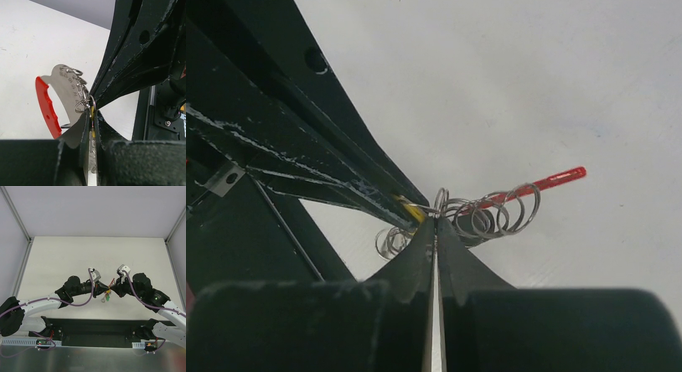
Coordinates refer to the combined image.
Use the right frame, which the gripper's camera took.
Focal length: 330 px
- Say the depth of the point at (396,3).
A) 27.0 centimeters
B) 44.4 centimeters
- B
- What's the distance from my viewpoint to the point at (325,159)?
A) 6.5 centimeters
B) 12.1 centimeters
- B
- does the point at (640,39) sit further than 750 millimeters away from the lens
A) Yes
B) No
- B
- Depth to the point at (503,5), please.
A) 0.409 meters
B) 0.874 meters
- A
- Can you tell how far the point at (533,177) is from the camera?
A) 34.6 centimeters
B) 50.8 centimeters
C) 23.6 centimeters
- A
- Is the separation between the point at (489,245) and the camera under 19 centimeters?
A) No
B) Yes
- A
